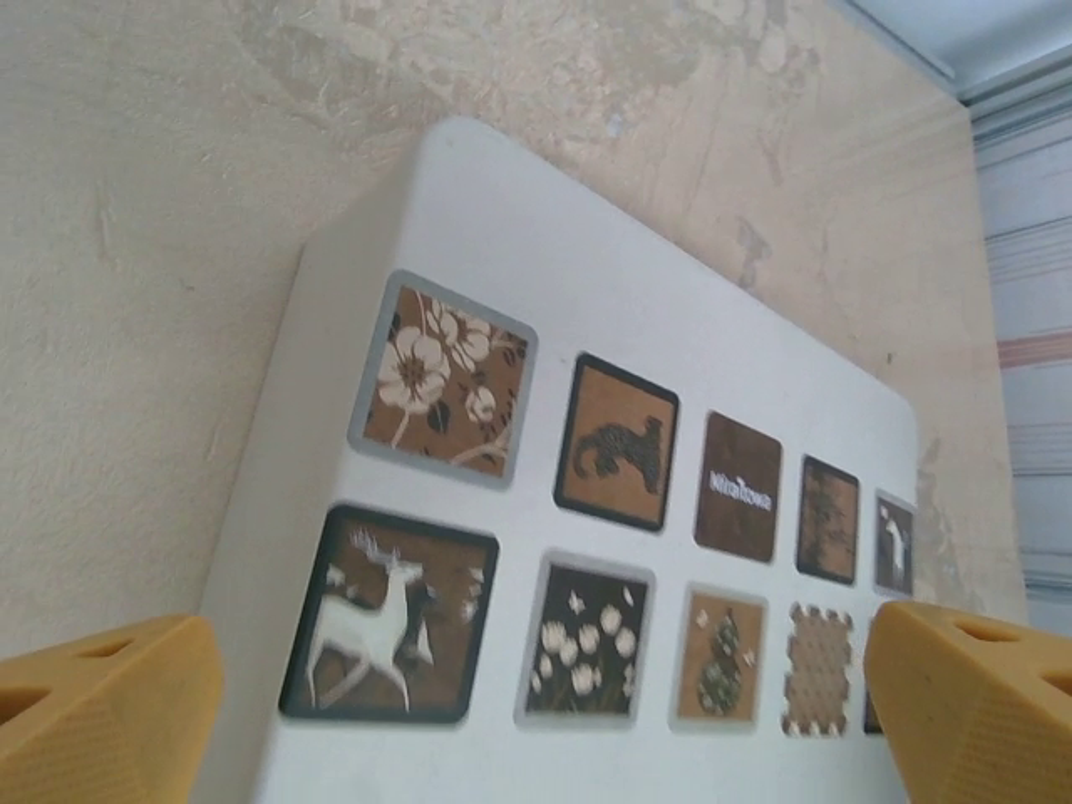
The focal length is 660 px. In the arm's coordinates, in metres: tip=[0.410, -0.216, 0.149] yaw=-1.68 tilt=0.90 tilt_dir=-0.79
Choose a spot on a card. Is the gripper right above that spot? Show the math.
Card: at (615, 456)
Where the gripper would land: (398, 606)
Gap right in the picture ~ 0.057 m
Gap up in the picture ~ 0.033 m
Picture right, in the arm's axes = (cos(yaw), sin(yaw)) = (cos(-1.68), sin(-1.68)) = (-0.109, -0.994)
Picture up, in the arm's axes = (-sin(yaw), cos(yaw)) = (0.994, -0.109)
Move = gap right * picture right + gap up * picture up = 0.057 * (-0.109, -0.994) + 0.033 * (0.994, -0.109) = (0.027, -0.060) m
Target = tip + move = (0.410, -0.216) + (0.027, -0.060) = (0.437, -0.276) m
Distance to move = sqrt(0.027**2 + (-0.060)**2) = 0.066 m
Lined up (within 0.02 m)? 0.066 >= 0.02, so no
